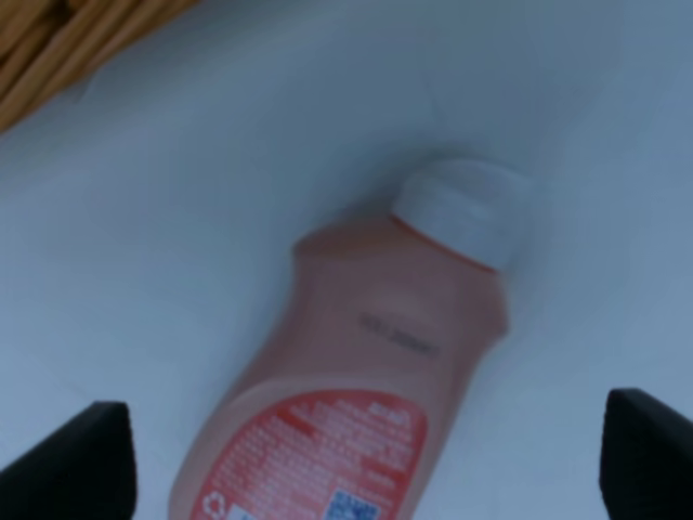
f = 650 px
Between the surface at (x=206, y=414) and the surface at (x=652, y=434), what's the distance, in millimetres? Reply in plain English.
The distance of the surface at (x=206, y=414) from the surface at (x=652, y=434) is about 132 mm.

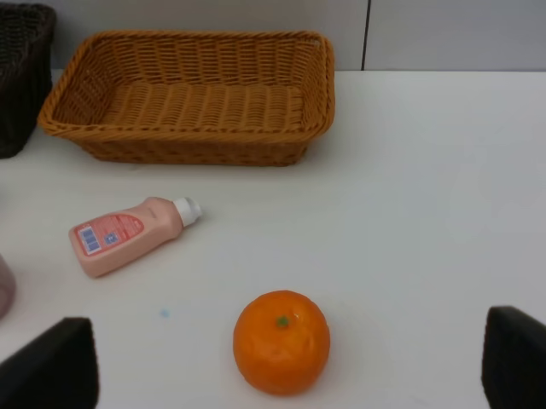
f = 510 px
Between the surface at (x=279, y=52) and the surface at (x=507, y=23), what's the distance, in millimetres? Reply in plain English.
The distance of the surface at (x=279, y=52) from the surface at (x=507, y=23) is about 273 mm.

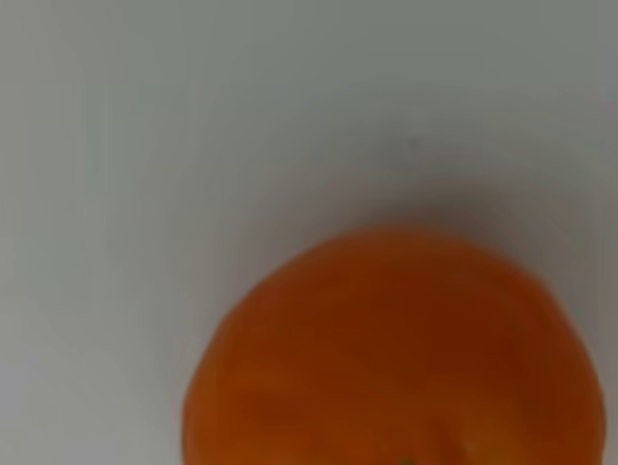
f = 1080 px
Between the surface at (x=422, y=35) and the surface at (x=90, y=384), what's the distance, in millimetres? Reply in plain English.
The distance of the surface at (x=422, y=35) from the surface at (x=90, y=384) is about 96 mm.

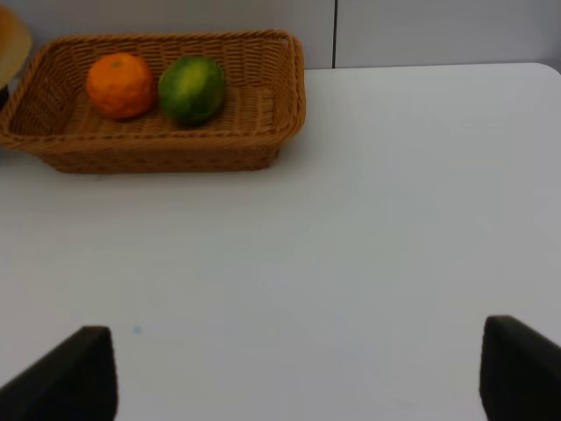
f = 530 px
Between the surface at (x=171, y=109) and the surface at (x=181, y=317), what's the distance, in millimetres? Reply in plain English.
The distance of the surface at (x=171, y=109) from the surface at (x=181, y=317) is about 239 mm.

